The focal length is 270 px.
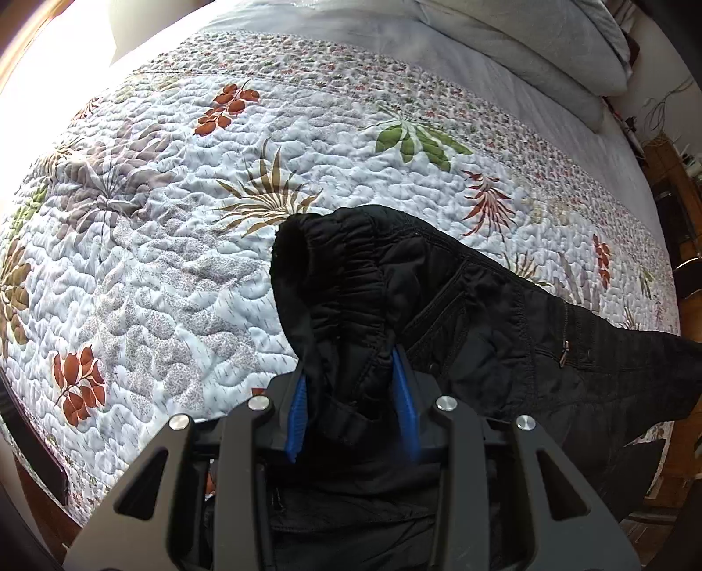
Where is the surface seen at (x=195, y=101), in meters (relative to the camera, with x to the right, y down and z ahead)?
(-0.187, -0.224, 0.221)

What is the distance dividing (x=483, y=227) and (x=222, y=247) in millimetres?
266

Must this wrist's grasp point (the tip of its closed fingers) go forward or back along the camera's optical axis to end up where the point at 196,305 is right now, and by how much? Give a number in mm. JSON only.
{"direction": "forward", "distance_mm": 44}

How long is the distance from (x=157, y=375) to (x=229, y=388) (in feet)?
0.190

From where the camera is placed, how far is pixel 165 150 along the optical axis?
0.198m

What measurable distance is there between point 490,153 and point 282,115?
27.1cm

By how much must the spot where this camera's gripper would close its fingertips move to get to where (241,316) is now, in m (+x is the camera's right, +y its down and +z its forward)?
(-0.080, -0.016, 0.051)

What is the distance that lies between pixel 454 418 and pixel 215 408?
6.28 inches

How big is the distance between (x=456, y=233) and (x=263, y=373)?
0.739ft

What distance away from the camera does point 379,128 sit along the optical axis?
0.891 feet

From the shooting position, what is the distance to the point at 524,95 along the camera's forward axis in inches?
15.82

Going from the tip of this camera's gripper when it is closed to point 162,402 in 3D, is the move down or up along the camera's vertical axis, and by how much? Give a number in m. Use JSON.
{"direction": "down", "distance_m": 0.046}

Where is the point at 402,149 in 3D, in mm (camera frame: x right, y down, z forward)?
(57, -161, 276)

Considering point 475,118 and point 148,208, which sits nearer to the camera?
point 148,208

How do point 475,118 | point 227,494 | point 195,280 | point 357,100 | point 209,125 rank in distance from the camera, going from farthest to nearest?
point 475,118 → point 357,100 → point 209,125 → point 195,280 → point 227,494

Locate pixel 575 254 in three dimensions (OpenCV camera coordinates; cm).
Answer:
(32.8, -5.2, 29.5)

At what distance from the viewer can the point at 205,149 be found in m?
0.210

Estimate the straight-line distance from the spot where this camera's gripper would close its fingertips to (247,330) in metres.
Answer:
0.089

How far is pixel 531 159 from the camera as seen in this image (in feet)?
1.079

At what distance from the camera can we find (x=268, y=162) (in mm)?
231

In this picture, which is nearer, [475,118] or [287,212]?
[287,212]

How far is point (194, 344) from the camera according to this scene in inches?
6.52

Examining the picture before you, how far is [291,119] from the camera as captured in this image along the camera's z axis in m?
0.241

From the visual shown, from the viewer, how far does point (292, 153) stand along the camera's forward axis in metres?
0.236

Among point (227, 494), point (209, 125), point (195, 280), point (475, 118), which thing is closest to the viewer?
point (227, 494)

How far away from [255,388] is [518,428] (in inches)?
6.38

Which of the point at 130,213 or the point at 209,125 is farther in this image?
the point at 209,125
